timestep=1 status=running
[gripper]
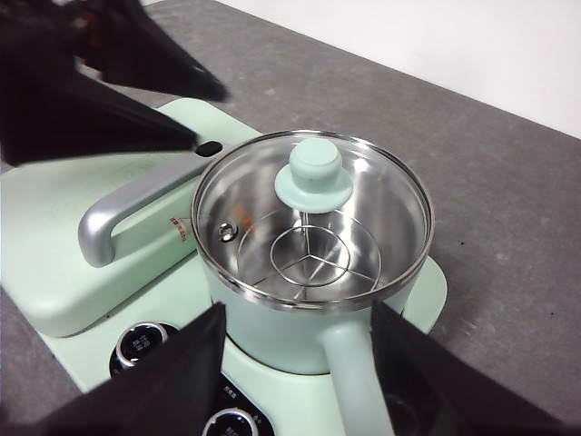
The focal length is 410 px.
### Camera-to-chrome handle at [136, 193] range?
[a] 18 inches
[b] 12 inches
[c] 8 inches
[b]

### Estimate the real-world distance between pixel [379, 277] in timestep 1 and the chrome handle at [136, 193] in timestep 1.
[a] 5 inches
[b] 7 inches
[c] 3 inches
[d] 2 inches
[b]

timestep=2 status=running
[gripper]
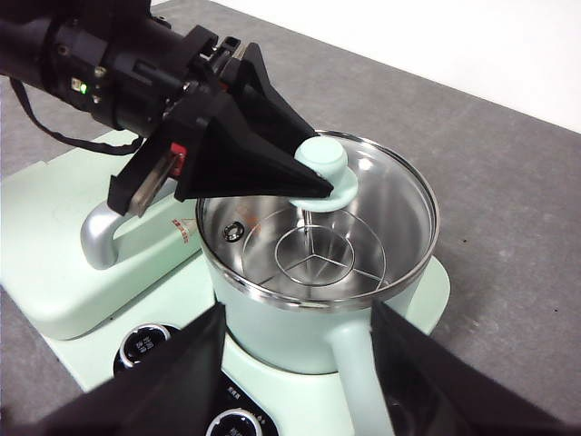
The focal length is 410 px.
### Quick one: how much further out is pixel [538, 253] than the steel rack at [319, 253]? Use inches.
5 inches

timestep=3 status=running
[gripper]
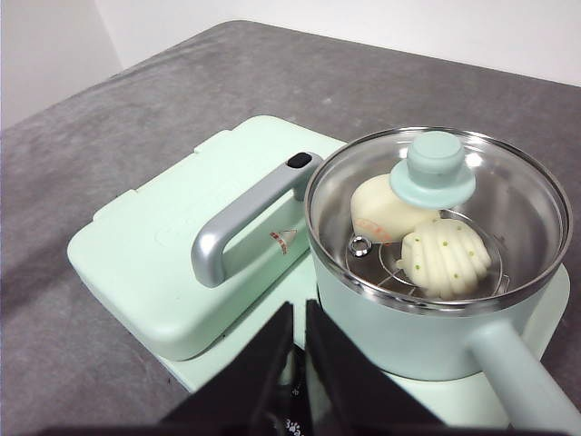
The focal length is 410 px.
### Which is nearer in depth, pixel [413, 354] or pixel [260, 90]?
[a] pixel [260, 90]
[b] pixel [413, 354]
[b]

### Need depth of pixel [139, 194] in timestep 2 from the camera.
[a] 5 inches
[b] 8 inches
[b]

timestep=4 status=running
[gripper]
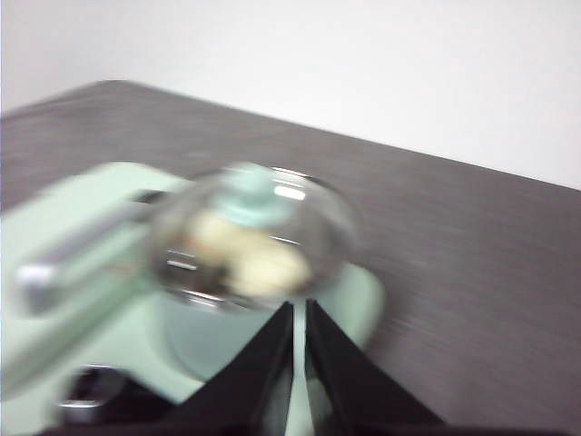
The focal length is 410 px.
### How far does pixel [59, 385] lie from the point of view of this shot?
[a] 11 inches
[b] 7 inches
[a]

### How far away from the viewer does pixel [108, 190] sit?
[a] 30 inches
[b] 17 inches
[b]

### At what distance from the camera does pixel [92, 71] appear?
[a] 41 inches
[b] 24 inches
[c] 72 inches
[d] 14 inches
[a]

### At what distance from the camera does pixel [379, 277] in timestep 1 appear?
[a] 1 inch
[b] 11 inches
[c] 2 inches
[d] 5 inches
[b]

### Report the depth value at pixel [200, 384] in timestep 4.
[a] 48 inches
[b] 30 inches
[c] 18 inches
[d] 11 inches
[d]

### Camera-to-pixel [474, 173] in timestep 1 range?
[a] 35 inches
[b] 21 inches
[b]

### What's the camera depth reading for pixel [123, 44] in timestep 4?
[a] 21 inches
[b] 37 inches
[b]

